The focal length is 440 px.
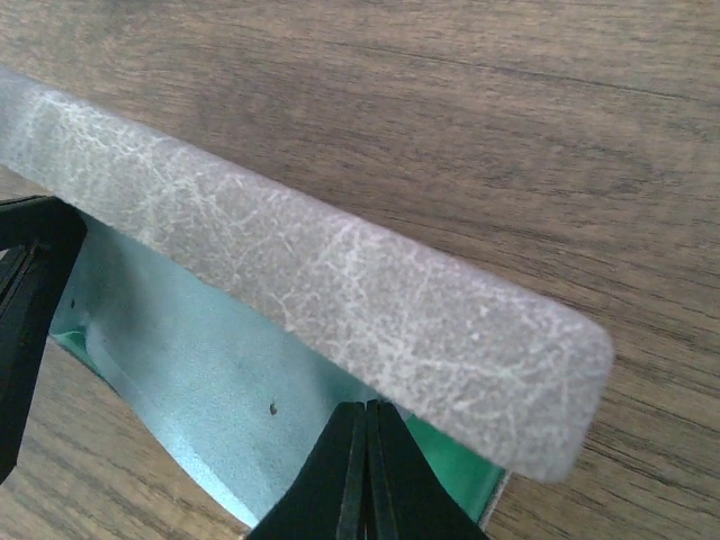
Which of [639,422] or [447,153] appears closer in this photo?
[639,422]

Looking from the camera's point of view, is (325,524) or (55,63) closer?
(325,524)

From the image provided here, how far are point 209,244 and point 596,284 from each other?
0.10 metres

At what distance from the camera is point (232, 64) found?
17.8cm

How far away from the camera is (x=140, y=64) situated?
198 millimetres

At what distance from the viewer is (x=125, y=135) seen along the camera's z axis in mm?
68

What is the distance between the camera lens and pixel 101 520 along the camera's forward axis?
153mm

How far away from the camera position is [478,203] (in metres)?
0.13

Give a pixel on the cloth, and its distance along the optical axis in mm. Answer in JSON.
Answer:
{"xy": [191, 349], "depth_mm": 139}

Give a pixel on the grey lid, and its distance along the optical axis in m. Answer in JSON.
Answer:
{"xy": [338, 270], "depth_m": 0.051}

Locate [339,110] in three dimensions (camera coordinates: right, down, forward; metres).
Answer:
(-0.007, -0.057, 0.156)

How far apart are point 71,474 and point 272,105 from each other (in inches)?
6.20

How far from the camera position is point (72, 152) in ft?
0.24

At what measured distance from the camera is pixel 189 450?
0.14 metres

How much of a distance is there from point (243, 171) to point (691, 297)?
112 mm

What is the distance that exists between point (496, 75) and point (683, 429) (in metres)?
0.11

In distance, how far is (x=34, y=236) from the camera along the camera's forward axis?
12.7 centimetres

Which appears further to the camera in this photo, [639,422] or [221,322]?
[221,322]

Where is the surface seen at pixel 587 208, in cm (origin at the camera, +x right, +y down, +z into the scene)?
(6.4, -1.7, 12.1)
